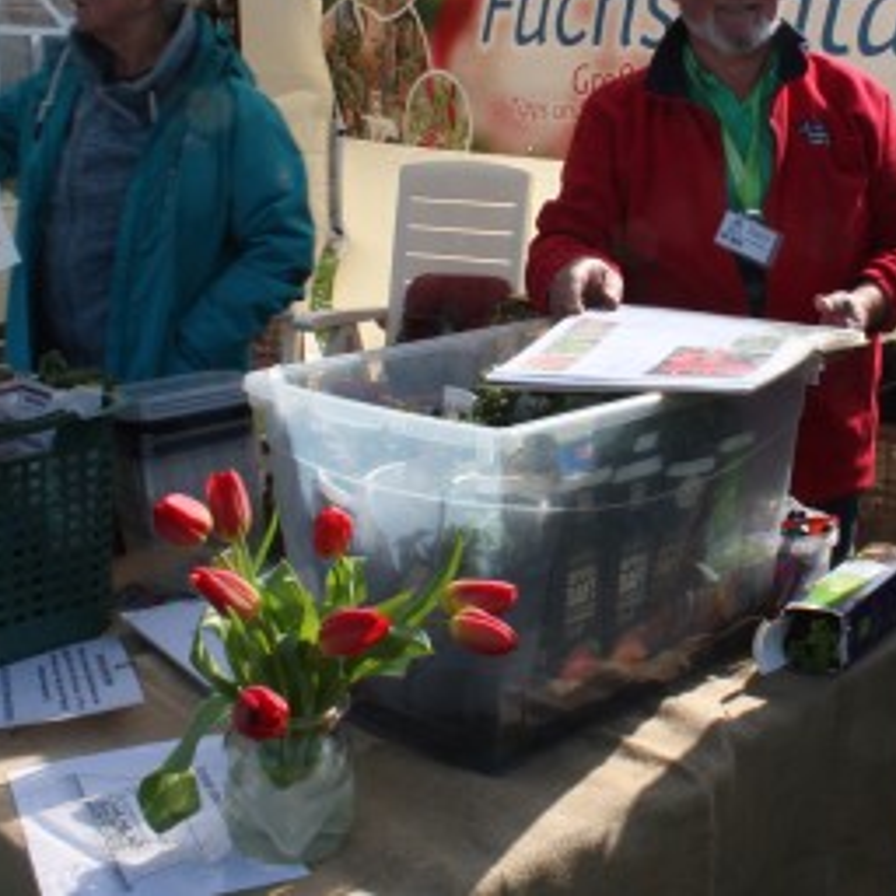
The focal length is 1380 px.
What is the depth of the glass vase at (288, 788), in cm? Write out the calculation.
Edge pixels: (305, 734), (305, 866)
Real span ≈ 10.8 cm
Apparent span = 866 - 734 = 132 px
Distance = focal length × real span / apparent span = 1380 × 10.8 / 132 = 112.9 cm
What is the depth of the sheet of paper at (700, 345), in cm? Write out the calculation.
Edge pixels: (533, 340), (868, 345)
Real span ≈ 35.3 cm
Apparent span = √((868 - 533)² + (345 - 340)²) = 335 px
Distance = focal length × real span / apparent span = 1380 × 35.3 / 335 = 145.4 cm
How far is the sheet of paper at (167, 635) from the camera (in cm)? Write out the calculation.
Edge pixels: (122, 611), (204, 684)
Real span ≈ 12.5 cm
Apparent span = √((204 - 122)² + (684 - 611)²) = 110 px
Distance = focal length × real span / apparent span = 1380 × 12.5 / 110 = 156.8 cm
